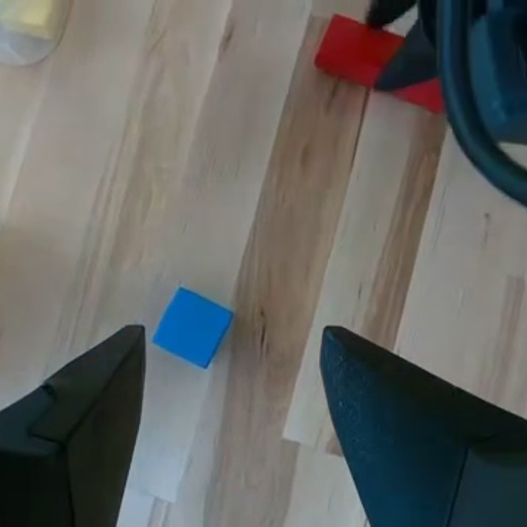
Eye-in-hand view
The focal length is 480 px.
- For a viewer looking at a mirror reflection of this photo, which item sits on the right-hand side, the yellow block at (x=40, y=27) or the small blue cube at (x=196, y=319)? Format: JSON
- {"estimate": "the yellow block"}
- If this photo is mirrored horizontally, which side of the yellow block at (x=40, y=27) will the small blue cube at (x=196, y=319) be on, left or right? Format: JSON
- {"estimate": "left"}
